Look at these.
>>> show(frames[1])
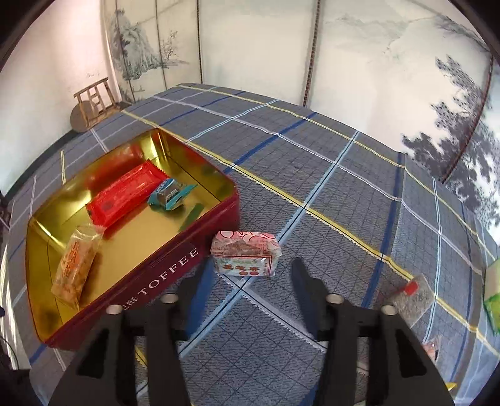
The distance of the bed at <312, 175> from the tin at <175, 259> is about 20 cm.
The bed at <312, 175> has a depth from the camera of 24 cm.
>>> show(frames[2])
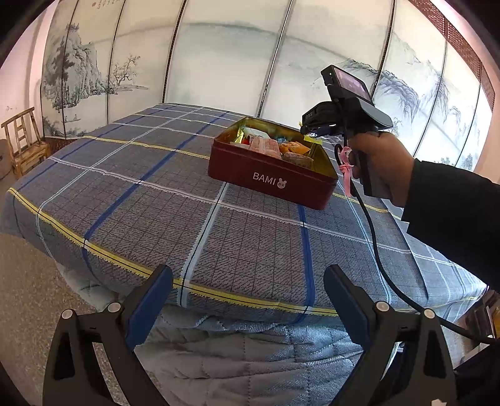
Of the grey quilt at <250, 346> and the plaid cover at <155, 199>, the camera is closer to the grey quilt.
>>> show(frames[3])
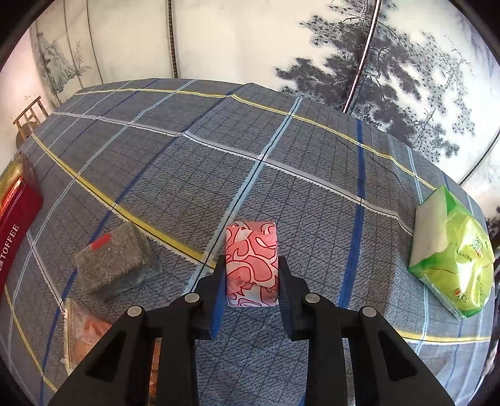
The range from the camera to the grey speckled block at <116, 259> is 10 cm.
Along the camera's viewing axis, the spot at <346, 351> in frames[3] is 10 cm out.
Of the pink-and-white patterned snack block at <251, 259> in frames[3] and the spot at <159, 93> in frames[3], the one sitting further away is the spot at <159, 93> in frames[3].
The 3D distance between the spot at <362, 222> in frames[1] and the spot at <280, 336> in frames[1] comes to 15 cm.
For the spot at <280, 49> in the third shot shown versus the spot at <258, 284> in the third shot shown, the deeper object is the spot at <280, 49> in the third shot shown.
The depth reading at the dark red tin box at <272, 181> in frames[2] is 25 cm.
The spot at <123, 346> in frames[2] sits 4 cm from the camera.
